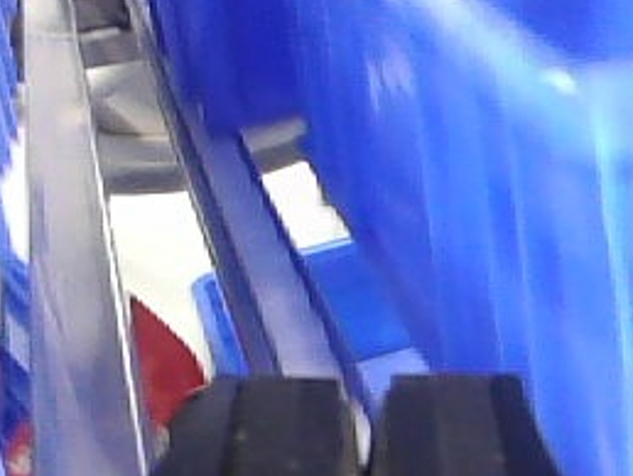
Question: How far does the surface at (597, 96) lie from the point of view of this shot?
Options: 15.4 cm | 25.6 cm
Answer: 25.6 cm

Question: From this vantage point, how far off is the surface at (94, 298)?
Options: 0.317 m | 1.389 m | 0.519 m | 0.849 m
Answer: 0.519 m

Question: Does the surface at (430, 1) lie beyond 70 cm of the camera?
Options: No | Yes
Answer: No

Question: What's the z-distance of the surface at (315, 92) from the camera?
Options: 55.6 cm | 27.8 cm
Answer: 55.6 cm

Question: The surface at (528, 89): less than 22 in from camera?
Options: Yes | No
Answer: Yes

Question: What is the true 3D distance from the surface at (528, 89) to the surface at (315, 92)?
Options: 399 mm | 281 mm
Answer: 281 mm

